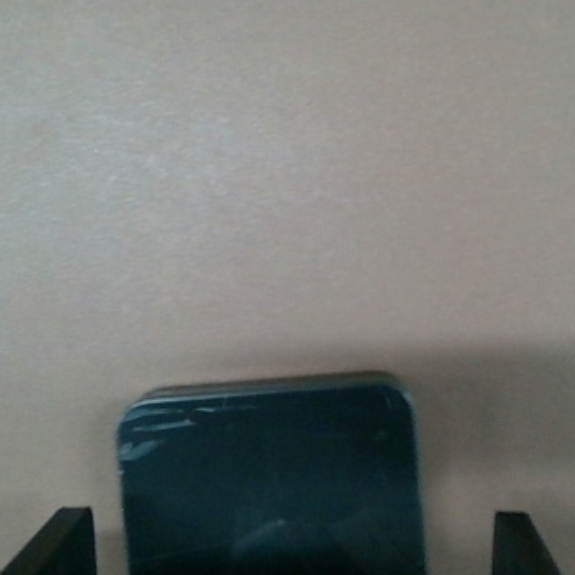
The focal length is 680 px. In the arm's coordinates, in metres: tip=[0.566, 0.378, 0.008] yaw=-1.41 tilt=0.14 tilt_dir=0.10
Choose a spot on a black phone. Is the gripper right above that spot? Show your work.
Black phone: pixel (276, 470)
Where the gripper would land: (300, 526)
Error right in the image ≈ -0.006 m
Error up in the image ≈ 0.014 m
Image right, in the arm's axes = (cos(yaw), sin(yaw)) = (cos(-1.41), sin(-1.41)) = (0.160, -0.987)
Image up, in the arm's axes = (-sin(yaw), cos(yaw)) = (0.987, 0.160)
Move = error right * image right + error up * image up = -0.006 * (0.160, -0.987) + 0.014 * (0.987, 0.160) = (0.013, 0.008) m
Goal = tip + move = (0.566, 0.378) + (0.013, 0.008) = (0.579, 0.386) m
Length of the move = sqrt(0.013^2 + 0.008^2) = 0.015 m
Lined up (within 0.02 m)? 0.015 < 0.02, so yes
